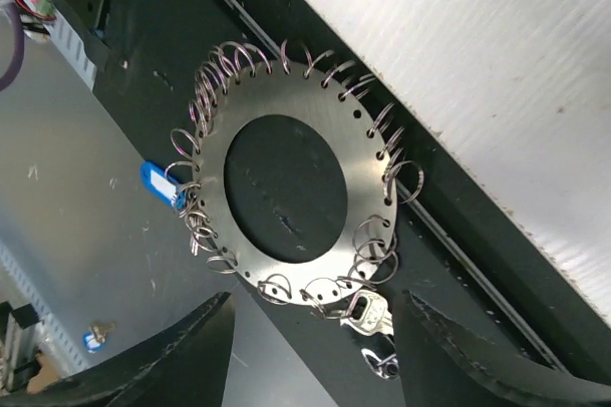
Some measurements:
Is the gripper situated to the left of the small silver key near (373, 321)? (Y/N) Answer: Y
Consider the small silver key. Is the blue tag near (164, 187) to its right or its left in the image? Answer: Left
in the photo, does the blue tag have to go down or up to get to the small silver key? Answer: Down
